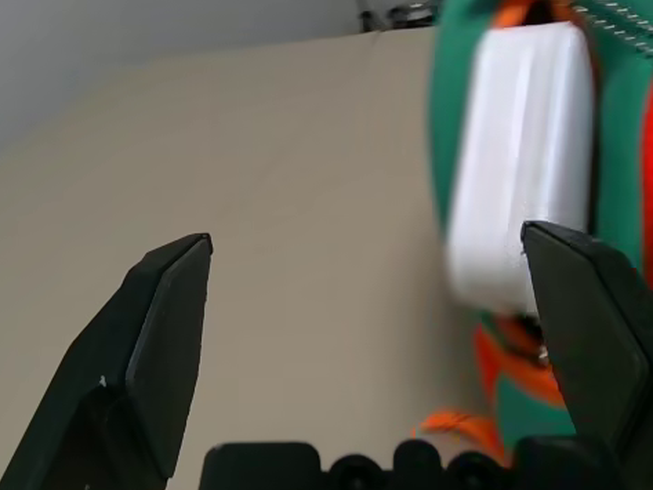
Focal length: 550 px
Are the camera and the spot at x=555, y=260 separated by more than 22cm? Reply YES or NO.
NO
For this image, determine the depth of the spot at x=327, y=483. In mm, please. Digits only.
65
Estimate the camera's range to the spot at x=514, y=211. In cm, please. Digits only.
16.3
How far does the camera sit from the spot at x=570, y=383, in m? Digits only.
0.102
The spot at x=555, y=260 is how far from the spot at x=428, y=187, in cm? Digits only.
38.4
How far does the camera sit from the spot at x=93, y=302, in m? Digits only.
0.491
